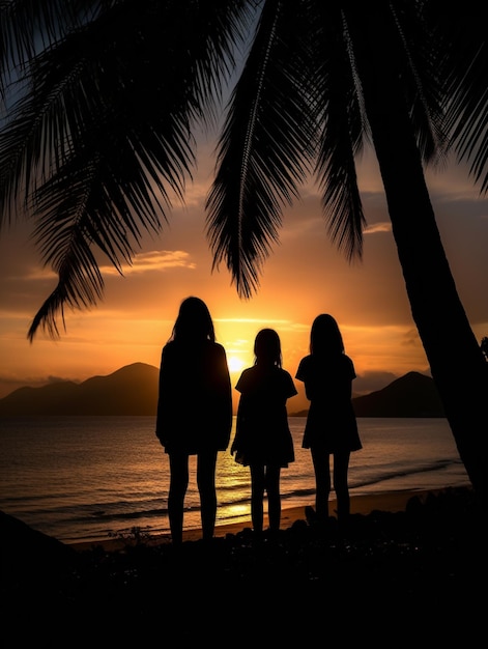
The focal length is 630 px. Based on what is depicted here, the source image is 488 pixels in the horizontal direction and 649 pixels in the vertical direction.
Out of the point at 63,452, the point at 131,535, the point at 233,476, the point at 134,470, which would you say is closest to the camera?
the point at 131,535

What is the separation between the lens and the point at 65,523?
15.9 meters

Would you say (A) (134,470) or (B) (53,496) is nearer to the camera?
(B) (53,496)

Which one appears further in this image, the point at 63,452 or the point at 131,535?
the point at 63,452

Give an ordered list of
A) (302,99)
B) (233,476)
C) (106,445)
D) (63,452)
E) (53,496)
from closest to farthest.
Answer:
(302,99) → (53,496) → (233,476) → (63,452) → (106,445)

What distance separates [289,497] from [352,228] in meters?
12.1

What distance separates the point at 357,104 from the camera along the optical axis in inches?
267

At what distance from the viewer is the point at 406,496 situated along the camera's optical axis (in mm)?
13398

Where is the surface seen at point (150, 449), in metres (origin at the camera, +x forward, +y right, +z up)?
(55.38, -8.24, -11.03)

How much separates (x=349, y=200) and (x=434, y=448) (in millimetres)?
45387

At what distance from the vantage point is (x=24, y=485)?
2855 centimetres

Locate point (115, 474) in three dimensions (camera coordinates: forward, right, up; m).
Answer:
(31.42, -6.44, -7.50)

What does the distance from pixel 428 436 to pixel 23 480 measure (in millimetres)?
55636

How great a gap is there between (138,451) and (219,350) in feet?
161

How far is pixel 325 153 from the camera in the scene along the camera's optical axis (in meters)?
6.55

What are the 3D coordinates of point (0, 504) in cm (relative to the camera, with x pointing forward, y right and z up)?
(2080, -808, -596)

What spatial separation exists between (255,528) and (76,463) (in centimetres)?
3632

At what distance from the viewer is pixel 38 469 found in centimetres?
3616

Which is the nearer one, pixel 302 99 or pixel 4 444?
pixel 302 99

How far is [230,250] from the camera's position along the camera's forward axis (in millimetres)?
6117

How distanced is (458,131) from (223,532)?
7.03 m

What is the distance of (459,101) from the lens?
3877mm

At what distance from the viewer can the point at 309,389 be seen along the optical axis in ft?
17.6
